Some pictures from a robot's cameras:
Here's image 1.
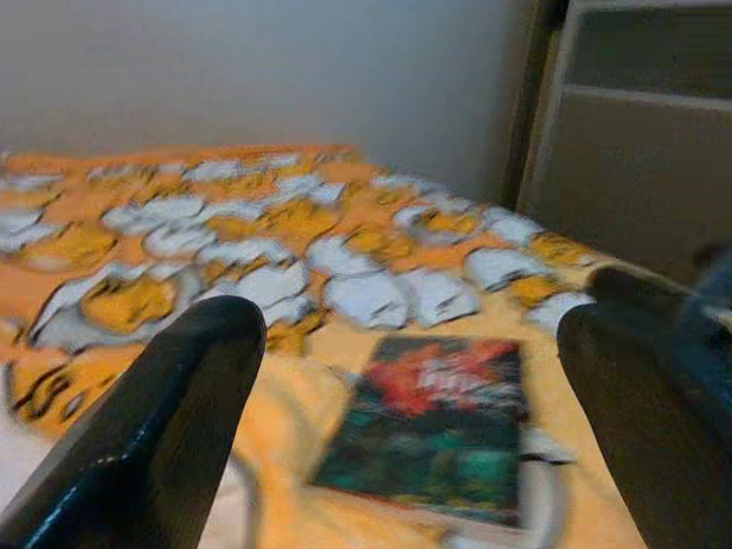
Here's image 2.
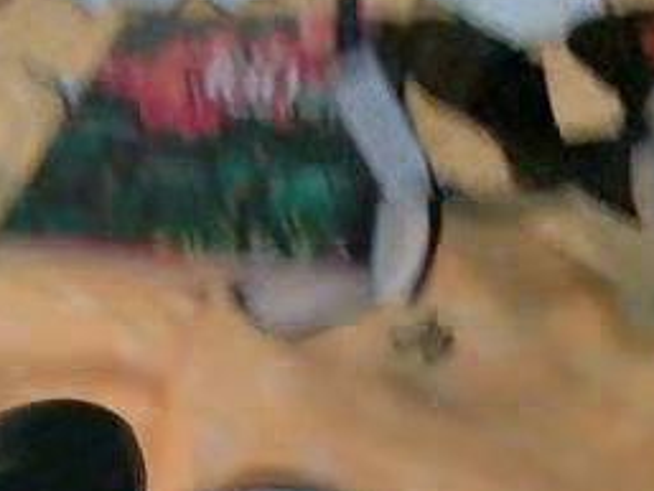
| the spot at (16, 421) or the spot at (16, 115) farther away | spot at (16, 115) |
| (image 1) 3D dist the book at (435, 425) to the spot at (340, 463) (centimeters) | 7.8 |
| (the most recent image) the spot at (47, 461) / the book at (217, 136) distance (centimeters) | 36.0 |
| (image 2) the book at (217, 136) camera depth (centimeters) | 43.7 |
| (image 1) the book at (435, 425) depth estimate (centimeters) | 36.4 |
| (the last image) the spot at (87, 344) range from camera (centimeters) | 33.5 |
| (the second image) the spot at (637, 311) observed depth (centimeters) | 36.0 |
